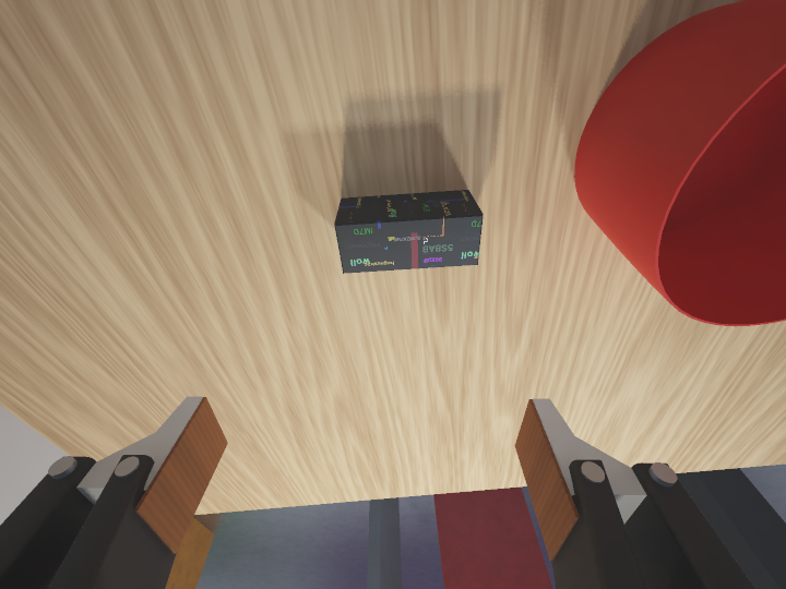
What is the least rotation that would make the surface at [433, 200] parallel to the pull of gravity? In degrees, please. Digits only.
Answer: 0
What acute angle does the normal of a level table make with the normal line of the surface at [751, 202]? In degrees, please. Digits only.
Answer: 85
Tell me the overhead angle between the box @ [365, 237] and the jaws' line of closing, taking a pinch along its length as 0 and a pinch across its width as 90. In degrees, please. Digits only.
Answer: 2
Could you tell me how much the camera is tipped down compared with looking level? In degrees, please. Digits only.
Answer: 53
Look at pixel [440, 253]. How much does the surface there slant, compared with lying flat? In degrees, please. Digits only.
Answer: 0
